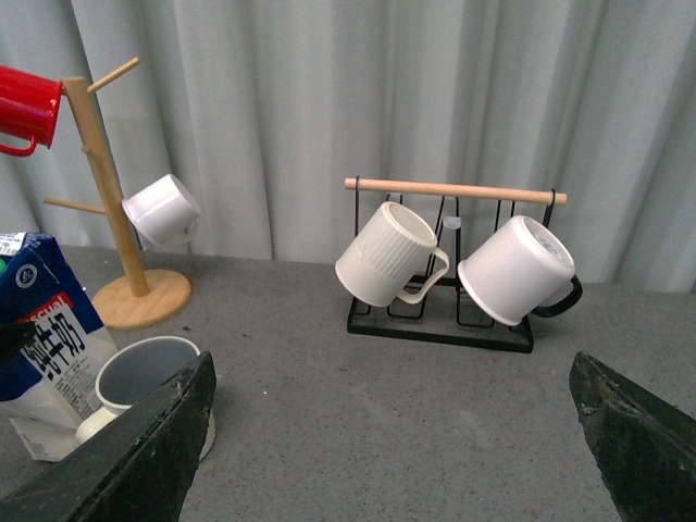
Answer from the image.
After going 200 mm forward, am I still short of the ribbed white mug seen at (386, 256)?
yes
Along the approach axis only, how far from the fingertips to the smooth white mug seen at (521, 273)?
Close to 29.8 cm.
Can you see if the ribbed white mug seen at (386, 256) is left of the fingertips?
no
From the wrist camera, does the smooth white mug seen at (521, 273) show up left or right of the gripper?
Right, I think.
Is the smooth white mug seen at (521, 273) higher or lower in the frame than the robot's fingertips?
In the frame, the smooth white mug seen at (521, 273) appears higher than the robot's fingertips.
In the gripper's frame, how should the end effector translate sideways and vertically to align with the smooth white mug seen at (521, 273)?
Move the gripper 16.5 cm right and 15.4 cm down.
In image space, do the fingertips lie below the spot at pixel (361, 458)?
No.
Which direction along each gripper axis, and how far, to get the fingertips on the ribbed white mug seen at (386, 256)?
The hand-frame displacement from the fingertips to the ribbed white mug seen at (386, 256) is 3.1 cm right, 15.4 cm down and 33.2 cm forward.
